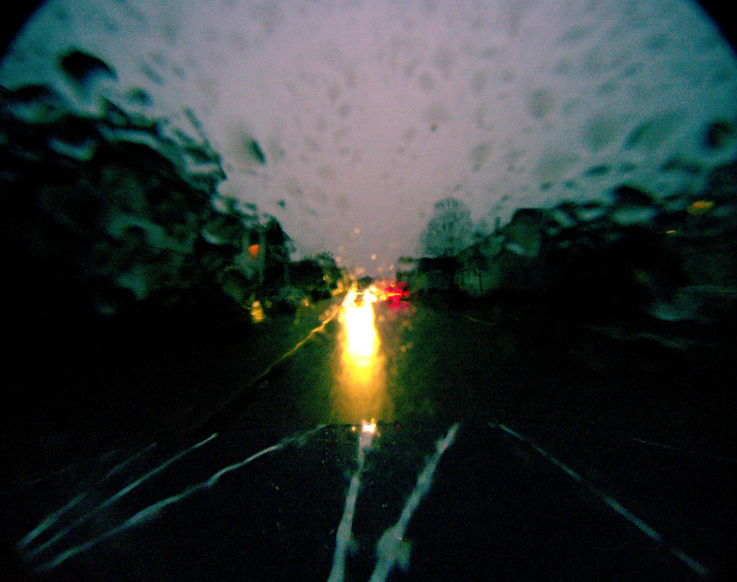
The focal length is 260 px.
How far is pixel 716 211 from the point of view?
1111 centimetres

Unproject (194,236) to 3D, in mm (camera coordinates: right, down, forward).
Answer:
(-9061, -2993, 13376)

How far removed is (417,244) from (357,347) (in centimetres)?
1845

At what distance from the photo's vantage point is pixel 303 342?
8.27 m

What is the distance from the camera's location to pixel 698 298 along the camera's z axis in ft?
32.1

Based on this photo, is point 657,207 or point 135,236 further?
point 657,207

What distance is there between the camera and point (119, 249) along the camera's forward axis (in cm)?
926

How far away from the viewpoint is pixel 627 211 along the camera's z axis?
75.3ft

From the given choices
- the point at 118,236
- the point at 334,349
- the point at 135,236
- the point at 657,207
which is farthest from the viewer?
the point at 657,207

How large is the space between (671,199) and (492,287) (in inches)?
657

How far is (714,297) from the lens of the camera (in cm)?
944

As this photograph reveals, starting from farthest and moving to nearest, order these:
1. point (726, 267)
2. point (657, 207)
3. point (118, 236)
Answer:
point (657, 207), point (726, 267), point (118, 236)

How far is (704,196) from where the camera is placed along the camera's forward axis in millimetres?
11412

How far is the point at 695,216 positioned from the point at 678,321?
5.85 m

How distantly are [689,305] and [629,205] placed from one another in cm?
1969

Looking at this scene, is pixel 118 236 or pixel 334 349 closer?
pixel 334 349

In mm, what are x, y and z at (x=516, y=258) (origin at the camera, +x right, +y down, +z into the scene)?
(14260, -3410, 25214)

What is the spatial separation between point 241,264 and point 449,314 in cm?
1501

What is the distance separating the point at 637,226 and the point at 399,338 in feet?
85.5

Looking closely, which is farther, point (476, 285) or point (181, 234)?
point (476, 285)

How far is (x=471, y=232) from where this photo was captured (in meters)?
23.1

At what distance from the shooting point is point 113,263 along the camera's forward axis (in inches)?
359

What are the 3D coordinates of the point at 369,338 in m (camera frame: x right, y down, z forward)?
(-0.01, 1.52, 8.74)
